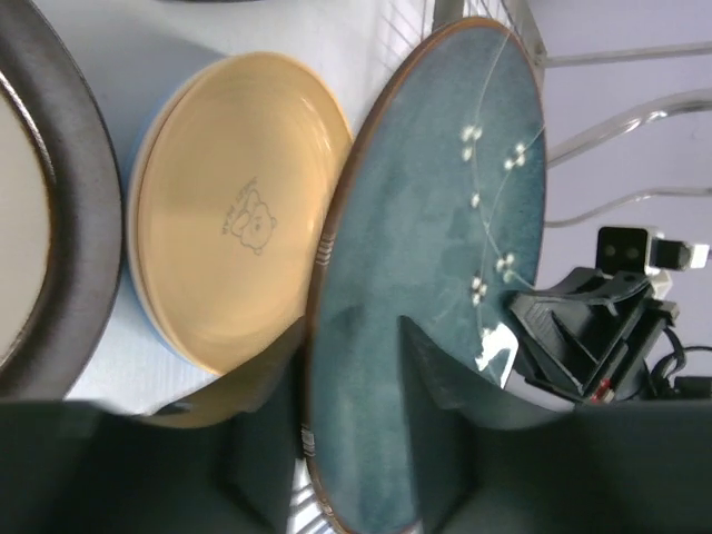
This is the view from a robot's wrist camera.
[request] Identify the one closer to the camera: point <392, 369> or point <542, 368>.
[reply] point <392, 369>
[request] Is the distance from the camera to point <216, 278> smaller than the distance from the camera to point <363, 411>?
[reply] no
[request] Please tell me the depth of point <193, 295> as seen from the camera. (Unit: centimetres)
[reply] 25.2 centimetres
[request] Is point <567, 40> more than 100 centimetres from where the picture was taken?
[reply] no
